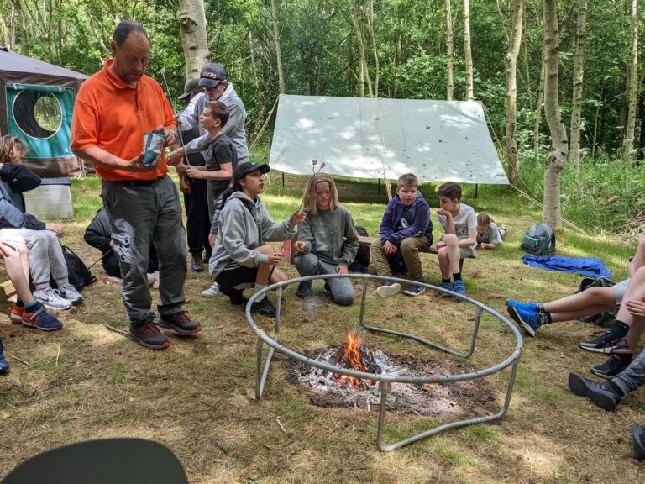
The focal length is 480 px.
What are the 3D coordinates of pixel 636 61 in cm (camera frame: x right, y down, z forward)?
(717, -412, 1103)

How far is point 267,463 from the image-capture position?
216cm

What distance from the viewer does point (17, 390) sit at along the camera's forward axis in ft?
8.64

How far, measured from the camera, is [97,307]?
3867mm

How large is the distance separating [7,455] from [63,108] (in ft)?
27.1

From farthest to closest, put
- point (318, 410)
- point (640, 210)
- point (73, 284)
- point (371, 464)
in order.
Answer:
point (640, 210) → point (73, 284) → point (318, 410) → point (371, 464)

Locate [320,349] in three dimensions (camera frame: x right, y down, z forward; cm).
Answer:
(-1, 75, 337)

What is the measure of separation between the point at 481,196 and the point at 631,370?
25.1 ft

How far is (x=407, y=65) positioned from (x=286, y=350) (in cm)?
1908

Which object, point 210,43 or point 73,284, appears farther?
point 210,43

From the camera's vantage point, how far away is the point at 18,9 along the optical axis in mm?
15414

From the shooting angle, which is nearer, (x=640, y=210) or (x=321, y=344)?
(x=321, y=344)

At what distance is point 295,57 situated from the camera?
19.4 m

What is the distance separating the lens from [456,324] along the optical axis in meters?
3.94

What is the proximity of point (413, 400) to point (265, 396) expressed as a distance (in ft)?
2.77

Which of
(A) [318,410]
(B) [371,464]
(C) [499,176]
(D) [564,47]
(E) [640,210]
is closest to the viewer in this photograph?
(B) [371,464]

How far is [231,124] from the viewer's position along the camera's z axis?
438 centimetres

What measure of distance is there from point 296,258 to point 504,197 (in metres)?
6.90

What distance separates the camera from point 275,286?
2.96 m

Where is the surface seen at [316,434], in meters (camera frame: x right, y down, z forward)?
(-0.03, 0.95, 2.38)

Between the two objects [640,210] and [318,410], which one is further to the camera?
[640,210]

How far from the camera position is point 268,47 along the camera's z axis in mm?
20094

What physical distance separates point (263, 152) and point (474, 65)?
11.1m
